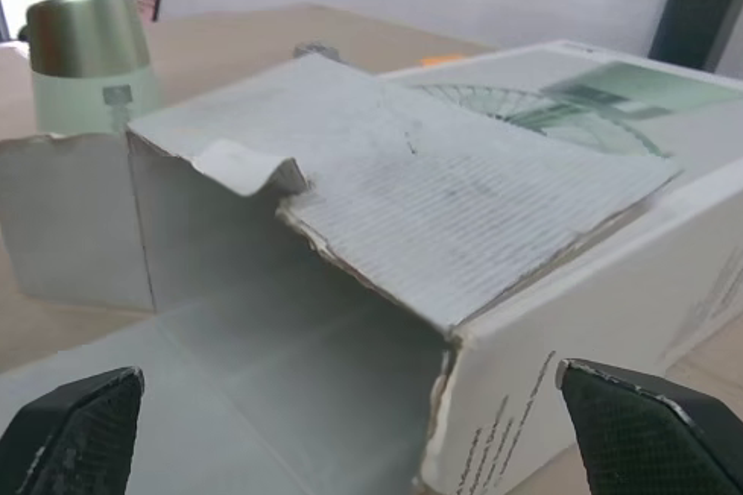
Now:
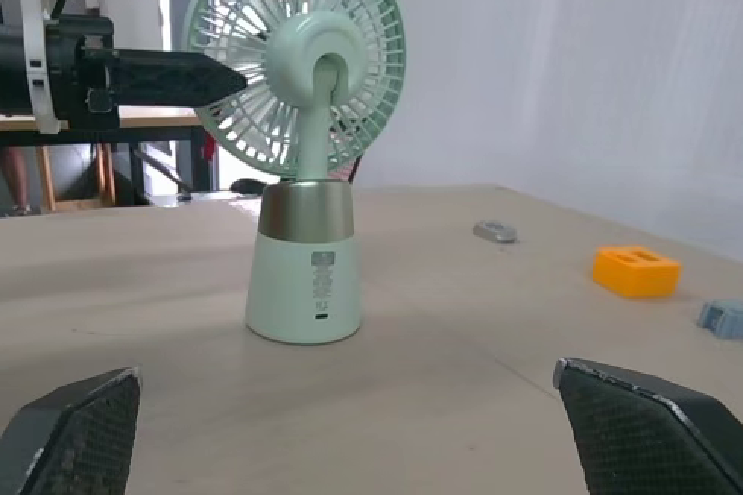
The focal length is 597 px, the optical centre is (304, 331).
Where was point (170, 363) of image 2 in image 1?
out of view
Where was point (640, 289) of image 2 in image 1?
hidden
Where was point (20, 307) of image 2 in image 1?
out of view
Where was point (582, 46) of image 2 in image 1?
out of view
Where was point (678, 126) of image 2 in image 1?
out of view
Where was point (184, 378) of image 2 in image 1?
out of view
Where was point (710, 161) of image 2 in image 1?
out of view
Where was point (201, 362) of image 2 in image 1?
out of view
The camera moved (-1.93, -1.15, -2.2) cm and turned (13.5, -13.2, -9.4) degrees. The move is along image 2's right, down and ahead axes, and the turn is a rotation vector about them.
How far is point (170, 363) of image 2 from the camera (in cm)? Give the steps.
Match in image 1: out of view, so can't triangulate
Depth by eye ~ 35.8 cm
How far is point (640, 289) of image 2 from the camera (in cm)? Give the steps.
Match in image 1: hidden, so can't triangulate
Depth by eye ~ 48.2 cm
